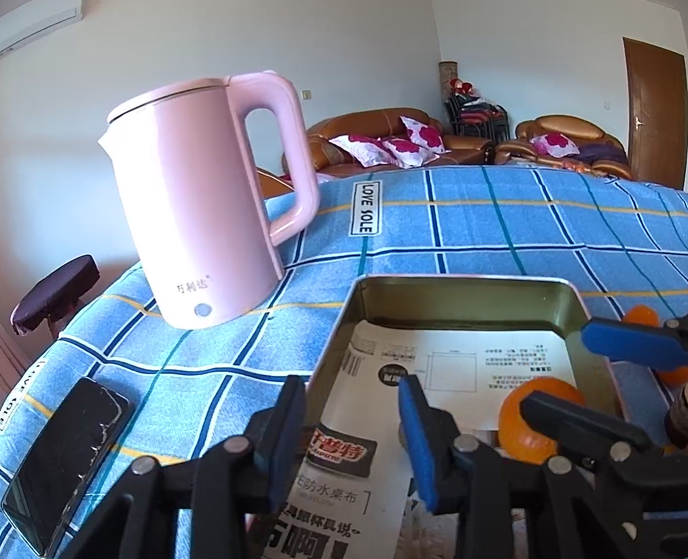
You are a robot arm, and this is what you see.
Find the depth of the metal tin at (459, 289). Use mm. A rough figure will do. Reply in plain English. Looking through the camera, the metal tin at (459, 289) is about 200 mm away.
Identify the one closer to the camera: point (165, 385) or point (344, 86). Reply in plain English. Between point (165, 385) and point (344, 86), the one that comes first in depth is point (165, 385).
At what distance from the camera does the orange at (515, 429) appear, in mm? A rough figure will do. Reply in plain English. The orange at (515, 429) has a depth from the camera of 115 mm.
Compute the depth of the pink kettle at (204, 199) in camera coordinates. Use mm. A rough figure will do. Reply in plain English. The estimated depth of the pink kettle at (204, 199) from the camera is 236 mm.
Relative to the camera, is point (518, 154) farther off than point (116, 247)? Answer yes or no. yes
